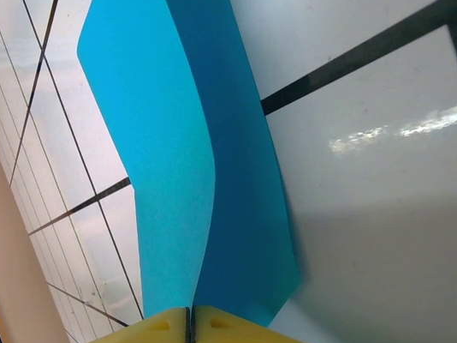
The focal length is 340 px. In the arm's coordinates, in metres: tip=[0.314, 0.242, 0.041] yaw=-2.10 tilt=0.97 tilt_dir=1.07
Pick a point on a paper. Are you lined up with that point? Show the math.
Paper: at (167, 162)
Where the gripper would land if it went straight down: (265, 281)
Offset right in the image: about -0.038 m
Offset up in the image: about 0.032 m
Image right, in the arm's axes = (cos(yaw), sin(yaw)) = (cos(-2.10), sin(-2.10)) = (-0.505, -0.863)
Image up, in the arm's axes = (-sin(yaw), cos(yaw)) = (0.863, -0.505)
Move = offset right * image right + offset up * image up = -0.038 * (-0.505, -0.863) + 0.032 * (0.863, -0.505) = (0.047, 0.017) m
New position = tip + move = (0.314, 0.242) + (0.047, 0.017) = (0.361, 0.259) m
Length of the move = sqrt(0.047^2 + 0.017^2) = 0.050 m
Lined up (within 0.02 m)? 0.050 >= 0.02, so no
